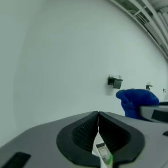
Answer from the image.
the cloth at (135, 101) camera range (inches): 5
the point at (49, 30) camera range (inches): 25
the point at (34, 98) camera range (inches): 26
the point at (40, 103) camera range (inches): 27
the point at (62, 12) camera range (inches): 25
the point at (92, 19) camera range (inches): 30
